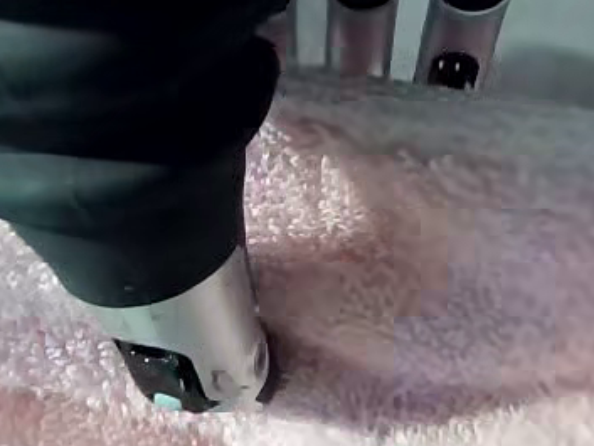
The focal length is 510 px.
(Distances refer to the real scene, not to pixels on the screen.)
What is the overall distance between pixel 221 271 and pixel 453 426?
7.2cm

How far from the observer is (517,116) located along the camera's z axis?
4.39 inches

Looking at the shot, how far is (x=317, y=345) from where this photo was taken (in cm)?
11.5

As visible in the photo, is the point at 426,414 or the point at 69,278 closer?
the point at 69,278

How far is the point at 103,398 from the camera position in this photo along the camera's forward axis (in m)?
0.119

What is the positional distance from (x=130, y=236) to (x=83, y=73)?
0.023 meters

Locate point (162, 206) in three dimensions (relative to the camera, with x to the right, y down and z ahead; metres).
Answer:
(-0.017, -0.002, 0.062)

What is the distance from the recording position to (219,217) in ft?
0.227

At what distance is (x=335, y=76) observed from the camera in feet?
0.355

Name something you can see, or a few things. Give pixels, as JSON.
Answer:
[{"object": "cloth", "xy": [505, 285]}]

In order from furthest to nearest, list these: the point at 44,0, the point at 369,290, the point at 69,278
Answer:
1. the point at 369,290
2. the point at 69,278
3. the point at 44,0

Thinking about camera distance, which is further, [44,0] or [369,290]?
[369,290]

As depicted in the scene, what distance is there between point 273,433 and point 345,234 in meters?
0.050

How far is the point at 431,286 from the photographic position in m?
0.111

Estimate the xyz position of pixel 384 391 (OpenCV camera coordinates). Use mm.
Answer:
(19, 37, 116)

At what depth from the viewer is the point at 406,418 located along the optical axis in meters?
0.117

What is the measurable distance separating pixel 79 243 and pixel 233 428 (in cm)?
7.3

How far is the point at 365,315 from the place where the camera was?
11.2cm
